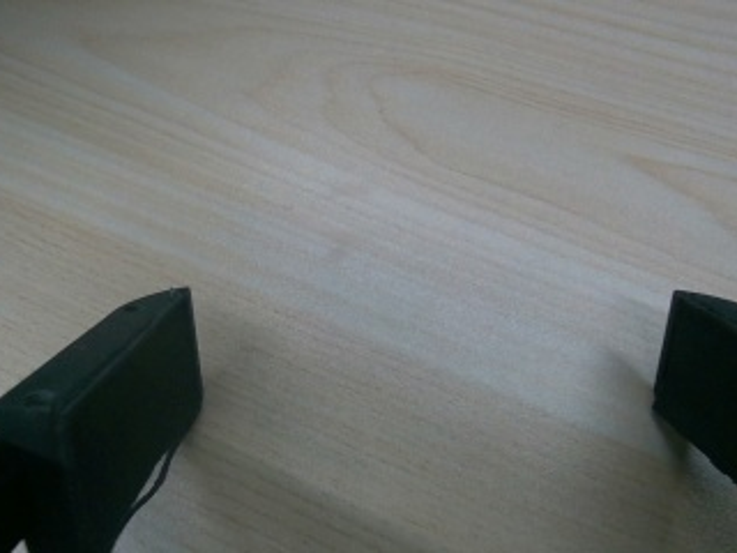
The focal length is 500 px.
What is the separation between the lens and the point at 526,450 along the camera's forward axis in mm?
93

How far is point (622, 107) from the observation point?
13.2 cm

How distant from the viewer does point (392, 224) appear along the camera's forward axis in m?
0.117

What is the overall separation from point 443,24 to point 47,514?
0.493 ft

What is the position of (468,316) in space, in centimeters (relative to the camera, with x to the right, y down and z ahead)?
(2.1, 0.9, 10.5)

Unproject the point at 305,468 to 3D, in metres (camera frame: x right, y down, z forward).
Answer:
(-0.012, 0.035, 0.092)

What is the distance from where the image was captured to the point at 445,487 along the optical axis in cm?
9.0

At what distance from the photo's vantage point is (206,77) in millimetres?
141

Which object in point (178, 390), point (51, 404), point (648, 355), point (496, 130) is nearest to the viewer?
point (51, 404)

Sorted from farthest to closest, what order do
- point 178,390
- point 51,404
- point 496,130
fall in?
point 496,130
point 178,390
point 51,404

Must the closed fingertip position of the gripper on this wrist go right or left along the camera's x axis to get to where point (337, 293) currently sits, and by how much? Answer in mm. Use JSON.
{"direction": "left", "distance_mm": 18}

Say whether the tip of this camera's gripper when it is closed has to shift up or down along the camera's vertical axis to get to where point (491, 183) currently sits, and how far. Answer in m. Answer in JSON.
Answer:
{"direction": "up", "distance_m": 0.029}

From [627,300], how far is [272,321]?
7.6 centimetres

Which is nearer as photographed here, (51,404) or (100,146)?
(51,404)

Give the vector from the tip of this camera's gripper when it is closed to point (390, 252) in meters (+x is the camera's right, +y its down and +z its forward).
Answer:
(-0.007, -0.012, 0.001)

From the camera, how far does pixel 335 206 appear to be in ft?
0.391

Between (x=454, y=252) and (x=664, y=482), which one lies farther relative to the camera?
(x=454, y=252)

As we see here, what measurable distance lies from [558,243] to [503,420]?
0.141 ft

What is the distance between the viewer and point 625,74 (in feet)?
0.451

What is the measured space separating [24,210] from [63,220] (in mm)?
11

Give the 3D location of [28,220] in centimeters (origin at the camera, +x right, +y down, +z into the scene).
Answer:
(-8.0, -1.3, 12.0)

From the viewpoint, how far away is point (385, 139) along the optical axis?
12.8 cm

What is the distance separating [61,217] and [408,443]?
96mm

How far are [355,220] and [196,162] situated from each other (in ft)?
0.144

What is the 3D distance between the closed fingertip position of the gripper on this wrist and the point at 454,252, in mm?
14

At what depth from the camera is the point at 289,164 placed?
12.6 cm

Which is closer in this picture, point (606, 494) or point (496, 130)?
point (606, 494)
